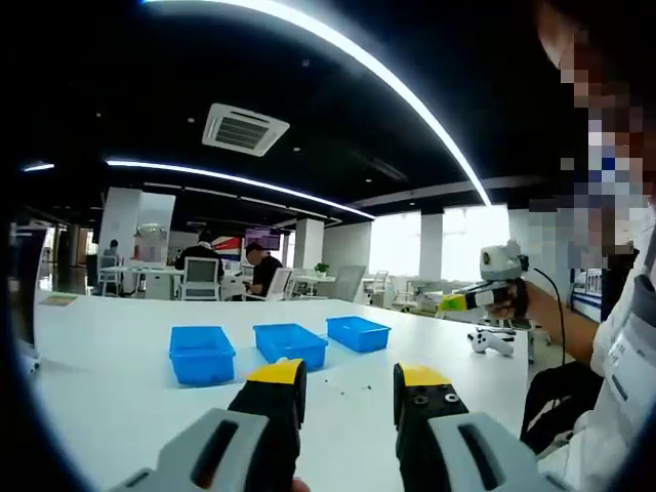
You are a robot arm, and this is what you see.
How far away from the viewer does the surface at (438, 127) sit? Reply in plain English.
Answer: The surface at (438, 127) sits 1.84 meters from the camera.
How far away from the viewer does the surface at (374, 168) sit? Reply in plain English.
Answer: The surface at (374, 168) sits 3.29 meters from the camera.
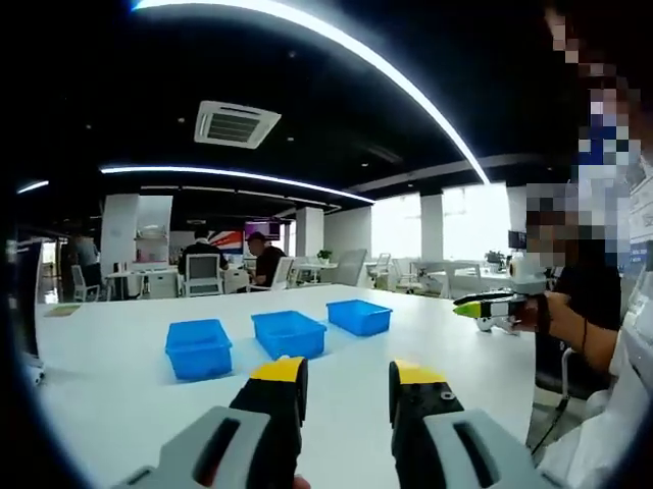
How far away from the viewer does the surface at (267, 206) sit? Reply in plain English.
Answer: The surface at (267, 206) sits 5.21 meters from the camera.
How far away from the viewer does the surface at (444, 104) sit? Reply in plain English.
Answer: The surface at (444, 104) sits 1.82 meters from the camera.
